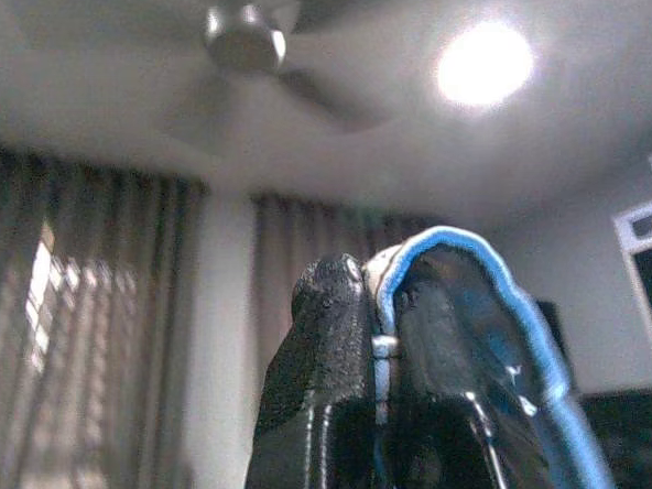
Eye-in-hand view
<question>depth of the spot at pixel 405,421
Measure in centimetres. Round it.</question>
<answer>Somewhere near 6 cm.</answer>
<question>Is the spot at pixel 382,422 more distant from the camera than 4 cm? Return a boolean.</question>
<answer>True</answer>
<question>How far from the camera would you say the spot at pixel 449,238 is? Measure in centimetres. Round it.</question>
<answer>Depth: 9 cm.</answer>
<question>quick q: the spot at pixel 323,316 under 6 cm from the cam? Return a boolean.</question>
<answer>False</answer>
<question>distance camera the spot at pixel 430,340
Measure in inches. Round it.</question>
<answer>Close to 3 in.</answer>
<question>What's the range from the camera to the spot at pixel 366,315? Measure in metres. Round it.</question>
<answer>Around 0.07 m.</answer>
